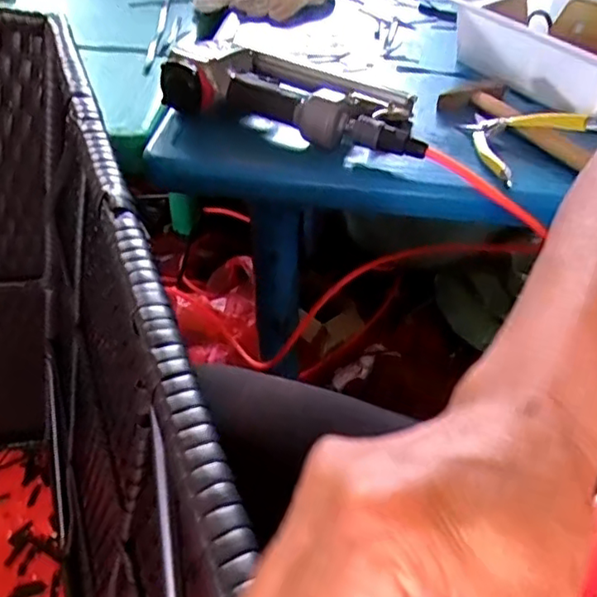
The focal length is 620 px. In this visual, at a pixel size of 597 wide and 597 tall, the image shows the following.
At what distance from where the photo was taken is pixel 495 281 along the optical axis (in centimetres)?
114.0

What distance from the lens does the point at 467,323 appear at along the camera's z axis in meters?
1.167

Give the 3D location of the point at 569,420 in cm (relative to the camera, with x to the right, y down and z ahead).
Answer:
(7.7, 3.5, 17.5)

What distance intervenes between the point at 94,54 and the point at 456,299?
75.2cm

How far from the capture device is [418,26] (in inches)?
38.78

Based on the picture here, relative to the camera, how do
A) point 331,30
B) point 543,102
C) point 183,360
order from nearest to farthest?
point 183,360
point 543,102
point 331,30

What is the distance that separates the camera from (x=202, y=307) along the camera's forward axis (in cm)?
102.0

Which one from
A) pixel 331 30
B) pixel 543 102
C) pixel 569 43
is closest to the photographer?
pixel 569 43

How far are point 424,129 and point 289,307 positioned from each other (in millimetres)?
285

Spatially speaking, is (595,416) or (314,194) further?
(314,194)

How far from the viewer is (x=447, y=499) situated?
0.147 metres

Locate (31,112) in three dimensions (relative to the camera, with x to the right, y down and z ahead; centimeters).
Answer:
(-27.6, -19.2, 63.6)

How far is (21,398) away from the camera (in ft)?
2.937

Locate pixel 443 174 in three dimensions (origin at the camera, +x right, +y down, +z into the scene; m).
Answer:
(0.143, -0.122, 0.605)

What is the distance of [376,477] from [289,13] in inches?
39.33

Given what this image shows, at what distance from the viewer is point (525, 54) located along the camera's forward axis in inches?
29.22

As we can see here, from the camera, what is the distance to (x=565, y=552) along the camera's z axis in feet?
0.496

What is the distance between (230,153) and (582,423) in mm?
533

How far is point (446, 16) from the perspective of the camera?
983mm

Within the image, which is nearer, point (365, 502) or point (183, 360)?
point (365, 502)

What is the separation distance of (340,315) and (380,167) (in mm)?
508

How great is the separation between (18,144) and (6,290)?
0.624 feet

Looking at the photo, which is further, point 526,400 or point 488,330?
point 488,330
